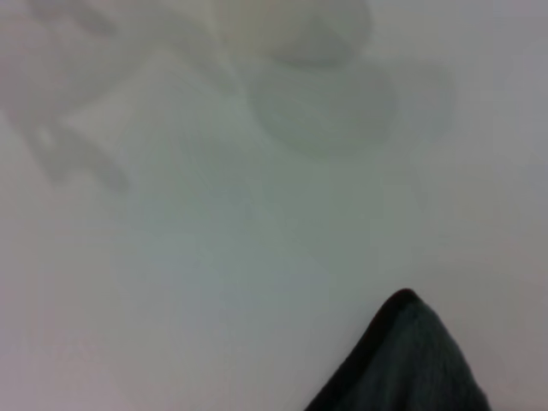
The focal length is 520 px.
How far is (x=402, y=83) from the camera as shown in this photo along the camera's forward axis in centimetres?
29.1

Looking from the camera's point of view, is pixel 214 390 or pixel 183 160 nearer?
pixel 214 390

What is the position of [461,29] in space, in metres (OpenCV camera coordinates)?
(0.109, -0.107, 0.315)

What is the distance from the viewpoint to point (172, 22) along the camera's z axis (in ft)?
0.928

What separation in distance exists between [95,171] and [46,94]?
0.160 feet

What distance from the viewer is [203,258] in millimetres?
231

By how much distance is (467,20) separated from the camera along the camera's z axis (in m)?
0.319

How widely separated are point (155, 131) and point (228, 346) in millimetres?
110

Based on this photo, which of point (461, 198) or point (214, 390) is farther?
point (461, 198)

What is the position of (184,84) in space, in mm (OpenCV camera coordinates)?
(-49, -63, 268)

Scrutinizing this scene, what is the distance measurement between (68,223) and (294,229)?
0.101m

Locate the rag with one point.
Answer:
(411, 360)

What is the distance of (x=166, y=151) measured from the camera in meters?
0.251

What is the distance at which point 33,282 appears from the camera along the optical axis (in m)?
0.216

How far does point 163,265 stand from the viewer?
227mm

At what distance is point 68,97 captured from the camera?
25.5 cm

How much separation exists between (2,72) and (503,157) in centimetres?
26.0
